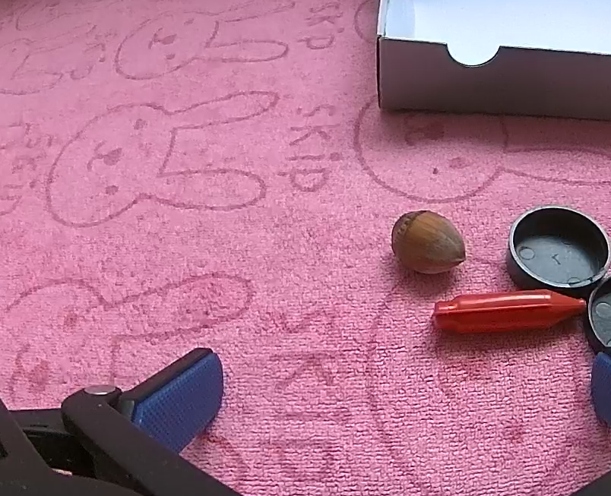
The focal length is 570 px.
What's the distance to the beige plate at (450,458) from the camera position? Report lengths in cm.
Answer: Not in this picture
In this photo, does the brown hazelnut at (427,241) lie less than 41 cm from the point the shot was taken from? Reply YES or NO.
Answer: YES
